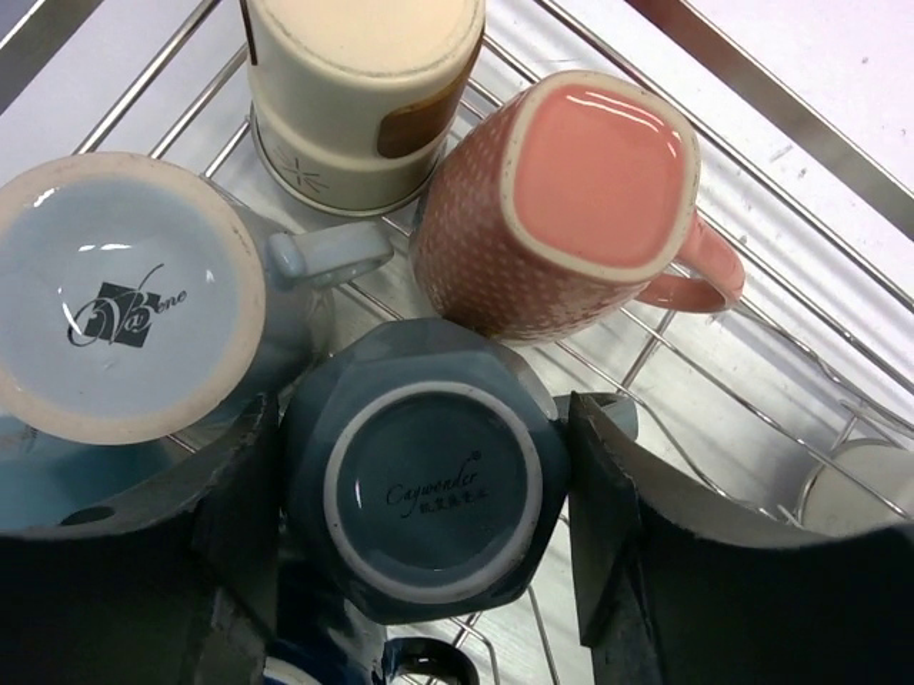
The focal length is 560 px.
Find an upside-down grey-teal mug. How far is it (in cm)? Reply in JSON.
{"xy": [422, 485], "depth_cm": 11.9}
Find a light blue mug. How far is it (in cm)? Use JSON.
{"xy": [122, 293], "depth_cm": 12.6}
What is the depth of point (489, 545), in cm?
12.0
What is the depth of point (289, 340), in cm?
16.4
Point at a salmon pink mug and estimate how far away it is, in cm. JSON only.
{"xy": [579, 193], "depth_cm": 13.5}
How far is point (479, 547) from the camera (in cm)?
12.0
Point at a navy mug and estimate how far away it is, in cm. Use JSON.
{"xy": [427, 660], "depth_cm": 21.8}
